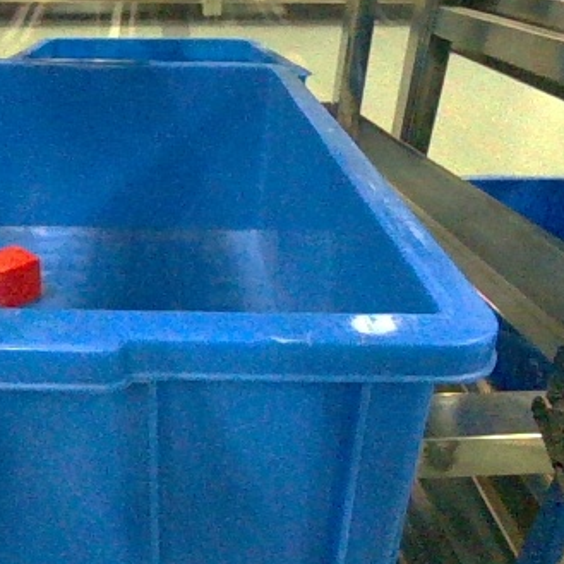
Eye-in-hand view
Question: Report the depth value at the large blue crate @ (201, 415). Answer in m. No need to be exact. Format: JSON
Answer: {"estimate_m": 0.22}

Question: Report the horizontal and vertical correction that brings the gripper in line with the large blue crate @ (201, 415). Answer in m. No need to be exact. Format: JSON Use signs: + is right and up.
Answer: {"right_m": -0.01, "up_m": -0.10}

